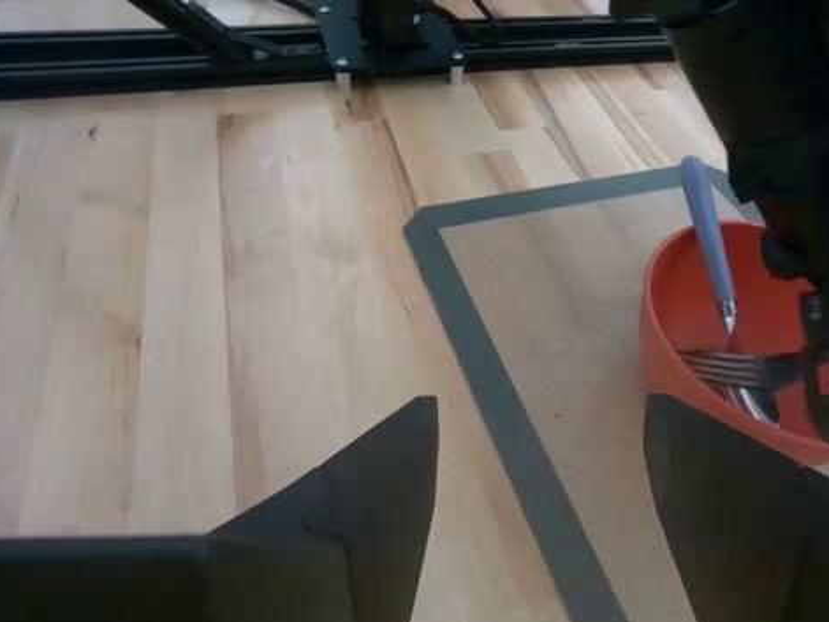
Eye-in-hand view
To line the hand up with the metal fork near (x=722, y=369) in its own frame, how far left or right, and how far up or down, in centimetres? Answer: 10.7 centimetres right, 7.0 centimetres down
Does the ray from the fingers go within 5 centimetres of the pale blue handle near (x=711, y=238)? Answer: nope
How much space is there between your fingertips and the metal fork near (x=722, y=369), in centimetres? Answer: 21.4 centimetres
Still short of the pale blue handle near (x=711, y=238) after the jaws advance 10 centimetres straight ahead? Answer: yep
